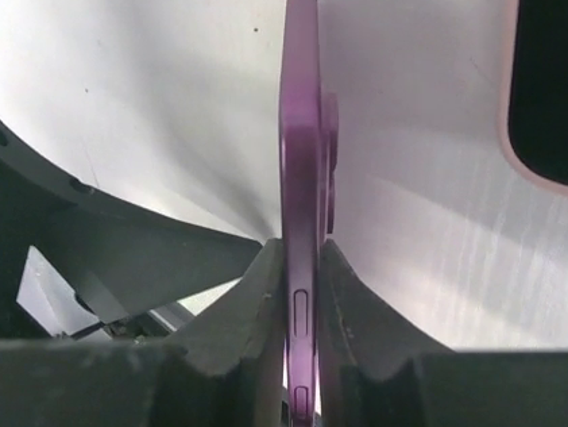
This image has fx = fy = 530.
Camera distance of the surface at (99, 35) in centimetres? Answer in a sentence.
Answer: It's 25.0 centimetres away.
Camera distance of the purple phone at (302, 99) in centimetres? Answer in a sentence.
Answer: It's 9.1 centimetres away.
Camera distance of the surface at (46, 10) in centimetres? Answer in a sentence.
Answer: It's 27.9 centimetres away.
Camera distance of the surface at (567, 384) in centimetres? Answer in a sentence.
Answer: It's 3.2 centimetres away.
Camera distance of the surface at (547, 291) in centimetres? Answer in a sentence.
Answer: It's 14.1 centimetres away.
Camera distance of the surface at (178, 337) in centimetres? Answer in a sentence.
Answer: It's 8.2 centimetres away.
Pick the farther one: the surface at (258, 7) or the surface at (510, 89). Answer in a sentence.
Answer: That would be the surface at (258, 7).
